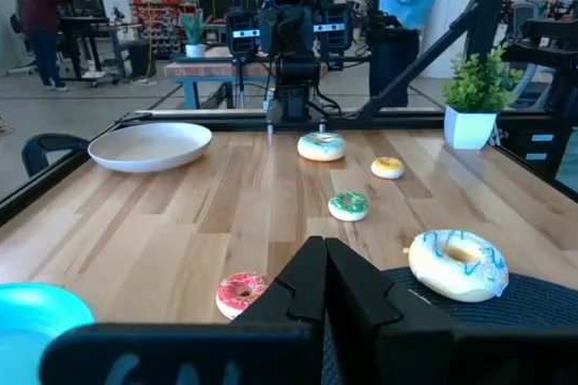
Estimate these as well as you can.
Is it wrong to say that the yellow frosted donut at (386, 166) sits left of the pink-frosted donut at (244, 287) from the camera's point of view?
Yes.
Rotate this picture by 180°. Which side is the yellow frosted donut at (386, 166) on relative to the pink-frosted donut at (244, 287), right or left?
Left.
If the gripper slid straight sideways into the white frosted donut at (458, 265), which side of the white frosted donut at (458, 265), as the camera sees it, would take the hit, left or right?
Left.
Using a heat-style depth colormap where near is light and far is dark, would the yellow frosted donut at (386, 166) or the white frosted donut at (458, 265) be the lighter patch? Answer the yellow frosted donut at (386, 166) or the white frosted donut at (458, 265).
The white frosted donut.
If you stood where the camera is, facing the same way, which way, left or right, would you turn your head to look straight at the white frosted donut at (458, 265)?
Right.
